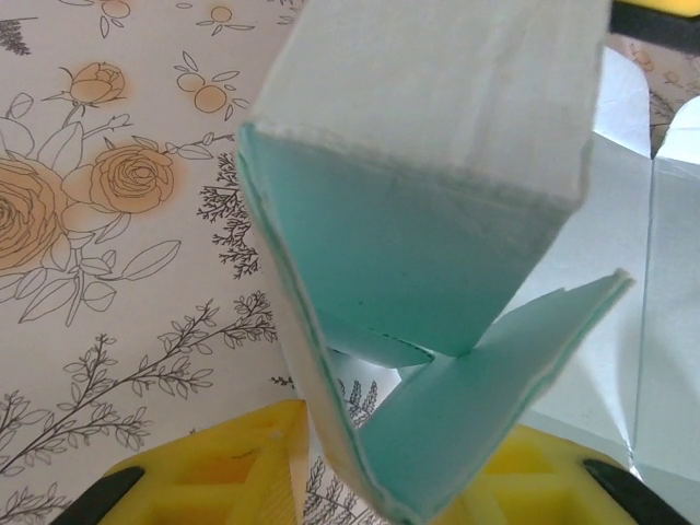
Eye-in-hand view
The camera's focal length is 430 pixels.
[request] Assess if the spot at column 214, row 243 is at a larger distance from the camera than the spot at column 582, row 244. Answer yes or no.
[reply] no
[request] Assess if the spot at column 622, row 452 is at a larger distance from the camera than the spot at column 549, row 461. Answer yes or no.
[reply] yes
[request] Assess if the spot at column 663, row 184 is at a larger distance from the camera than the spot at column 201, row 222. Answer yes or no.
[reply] yes
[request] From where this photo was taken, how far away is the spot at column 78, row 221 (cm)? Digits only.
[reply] 13.7
